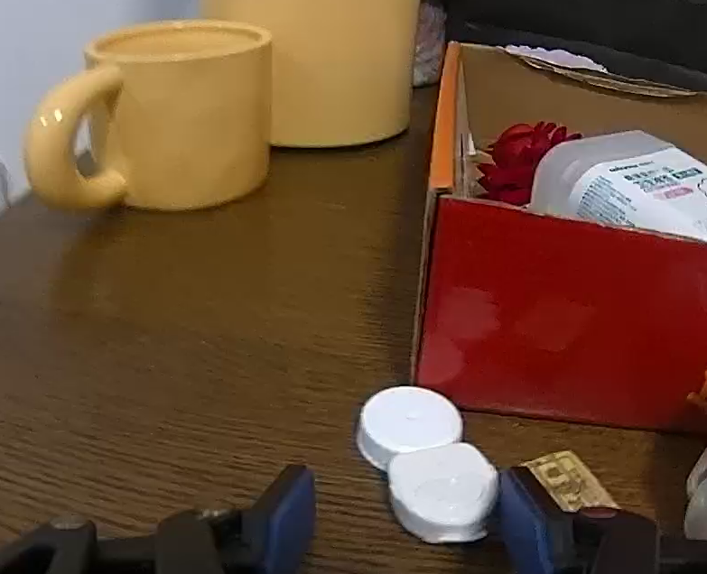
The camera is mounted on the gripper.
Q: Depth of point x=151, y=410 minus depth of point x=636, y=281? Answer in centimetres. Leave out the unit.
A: 3.1
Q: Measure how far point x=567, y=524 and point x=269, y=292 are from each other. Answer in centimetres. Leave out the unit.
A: 17.2
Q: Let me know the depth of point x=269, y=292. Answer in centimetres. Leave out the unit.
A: 25.7
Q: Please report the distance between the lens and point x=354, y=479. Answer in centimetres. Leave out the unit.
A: 17.9
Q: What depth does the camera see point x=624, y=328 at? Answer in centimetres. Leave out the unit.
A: 17.5
